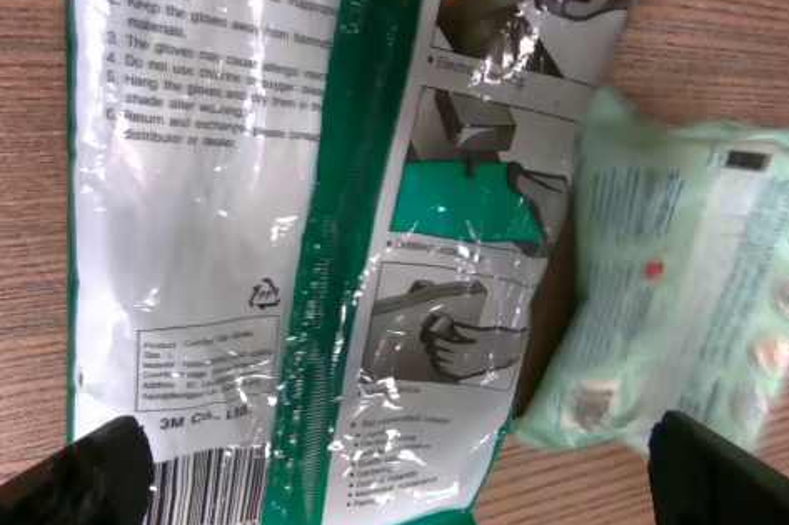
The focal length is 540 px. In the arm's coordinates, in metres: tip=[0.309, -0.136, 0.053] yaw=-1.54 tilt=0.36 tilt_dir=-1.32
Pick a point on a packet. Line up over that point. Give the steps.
Packet: at (457, 94)
Where the gripper would land: (325, 309)
Error right in the picture ~ 0.035 m
Error up in the picture ~ 0.054 m
Picture right, in the arm's axes = (cos(yaw), sin(yaw)) = (cos(-1.54), sin(-1.54)) = (0.031, -1.000)
Picture up, in the arm's axes = (-sin(yaw), cos(yaw)) = (1.000, 0.031)
Move = error right * picture right + error up * picture up = 0.035 * (0.031, -1.000) + 0.054 * (1.000, 0.031) = (0.055, -0.033) m
Goal = tip + move = (0.309, -0.136) + (0.055, -0.033) = (0.364, -0.169) m
Length of the move = sqrt(0.055**2 + (-0.033)**2) = 0.064 m
Already lined up (within 0.02 m)? 0.064 >= 0.02, so no
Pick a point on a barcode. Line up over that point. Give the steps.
Barcode: at (206, 492)
Where the gripper would land: (325, 309)
Error right in the picture ~ -0.035 m
Error up in the picture ~ -0.047 m
Picture right, in the arm's axes = (cos(yaw), sin(yaw)) = (cos(-1.54), sin(-1.54)) = (0.031, -1.000)
Picture up, in the arm's axes = (-sin(yaw), cos(yaw)) = (1.000, 0.031)
Move = error right * picture right + error up * picture up = -0.035 * (0.031, -1.000) + (-0.047) * (1.000, 0.031) = (-0.048, 0.034) m
Goal = tip + move = (0.309, -0.136) + (-0.048, 0.034) = (0.261, -0.102) m
Length of the move = sqrt((-0.048)**2 + 0.034**2) = 0.059 m
Already lined up (within 0.02 m)? 0.059 >= 0.02, so no
